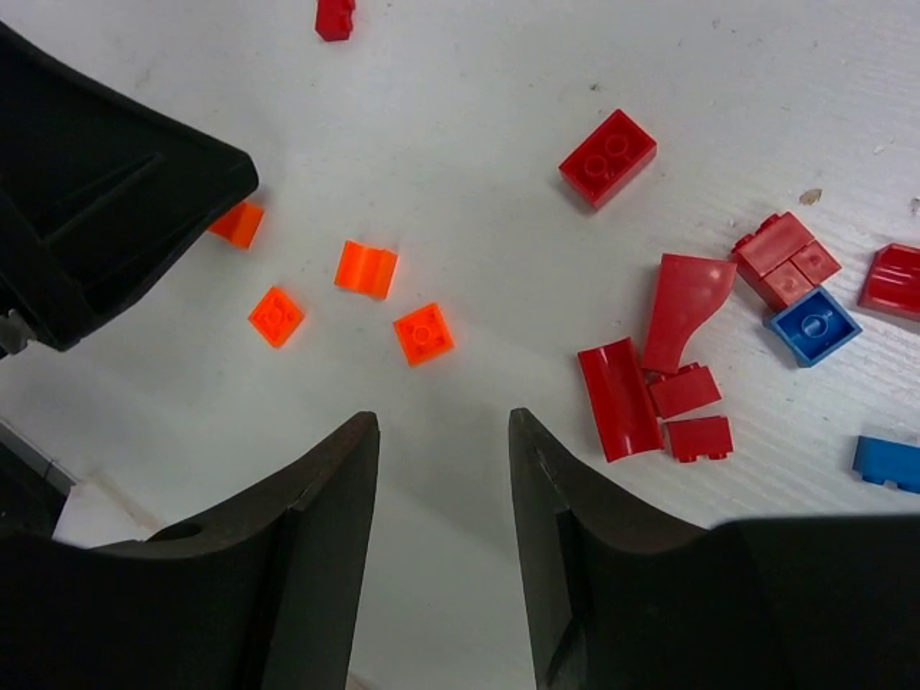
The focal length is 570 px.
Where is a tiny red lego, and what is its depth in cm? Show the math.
Pixel: (614, 154)
Endpoints: (577, 190), (639, 128)
Apparent size = √((639 - 577)² + (190 - 128)²) = 88 px
Actual size ≈ 2.4 cm
Distance = focal length · actual size / apparent size = 570 · 2.4 / 88 = 15.5 cm
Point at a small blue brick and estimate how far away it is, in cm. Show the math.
Pixel: (815, 327)
Endpoints: (797, 303), (831, 351)
Apparent size = √((831 - 797)² + (351 - 303)²) = 59 px
Actual size ≈ 1.5 cm
Distance = focal length · actual size / apparent size = 570 · 1.5 / 59 = 14.5 cm
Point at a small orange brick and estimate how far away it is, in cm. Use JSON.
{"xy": [276, 316], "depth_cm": 20.3}
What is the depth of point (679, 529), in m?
0.072
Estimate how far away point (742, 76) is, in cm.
16.2
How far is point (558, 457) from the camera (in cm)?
10.6
